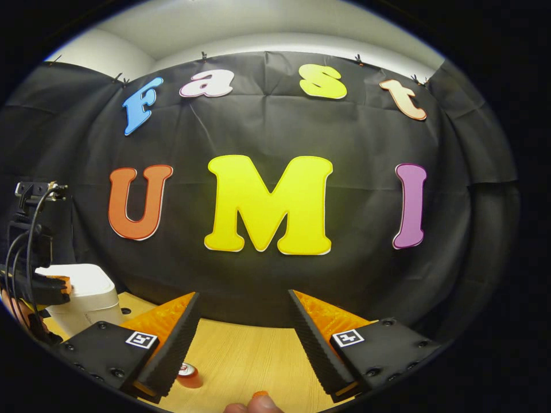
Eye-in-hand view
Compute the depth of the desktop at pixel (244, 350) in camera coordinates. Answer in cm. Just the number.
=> 39
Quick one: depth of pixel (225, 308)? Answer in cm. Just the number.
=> 52
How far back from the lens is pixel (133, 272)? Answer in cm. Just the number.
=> 51
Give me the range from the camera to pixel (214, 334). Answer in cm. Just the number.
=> 46
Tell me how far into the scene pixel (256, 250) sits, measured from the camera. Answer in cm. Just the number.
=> 50
